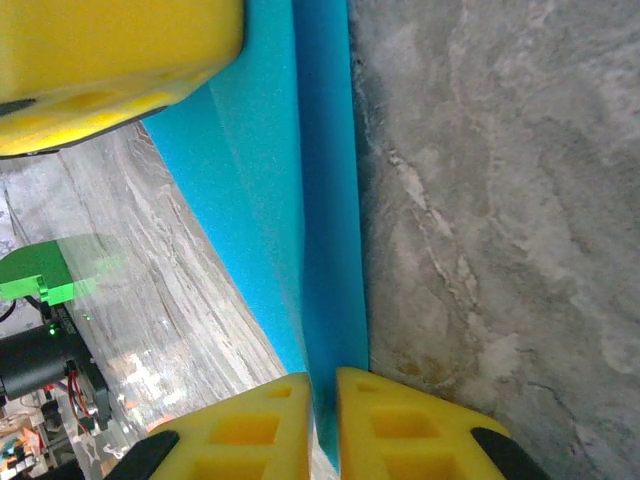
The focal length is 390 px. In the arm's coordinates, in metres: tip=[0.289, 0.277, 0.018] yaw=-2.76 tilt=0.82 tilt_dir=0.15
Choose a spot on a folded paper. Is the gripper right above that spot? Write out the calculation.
Folded paper: pixel (310, 200)
Where the gripper would land: (339, 379)
Error right in the image ~ -0.001 m
Error up in the image ~ 0.047 m
Image right, in the arm's axes = (cos(yaw), sin(yaw)) = (cos(-2.76), sin(-2.76)) = (-0.928, -0.372)
Image up, in the arm's axes = (-sin(yaw), cos(yaw)) = (0.372, -0.928)
Move = error right * image right + error up * image up = -0.001 * (-0.928, -0.372) + 0.047 * (0.372, -0.928) = (0.018, -0.043) m
Target = tip + move = (0.289, 0.277) + (0.018, -0.043) = (0.307, 0.234) m
Length of the move = sqrt(0.018**2 + (-0.043)**2) = 0.047 m
Lined up (within 0.02 m)? 0.047 >= 0.02, so no
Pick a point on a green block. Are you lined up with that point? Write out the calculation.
Green block: pixel (35, 275)
Where the gripper would land: (339, 379)
Error right in the image ~ -0.333 m
Error up in the image ~ -0.052 m (measured in the arm's xy plane; from this camera angle, the point appears above the landing spot)
Image right, in the arm's axes = (cos(yaw), sin(yaw)) = (cos(-2.76), sin(-2.76)) = (-0.928, -0.372)
Image up, in the arm's axes = (-sin(yaw), cos(yaw)) = (0.372, -0.928)
Move = error right * image right + error up * image up = -0.333 * (-0.928, -0.372) + (-0.052) * (0.372, -0.928) = (0.290, 0.172) m
Target = tip + move = (0.289, 0.277) + (0.290, 0.172) = (0.579, 0.449) m
Length of the move = sqrt(0.290**2 + 0.172**2) = 0.337 m
Lined up (within 0.02 m)? 0.337 >= 0.02, so no
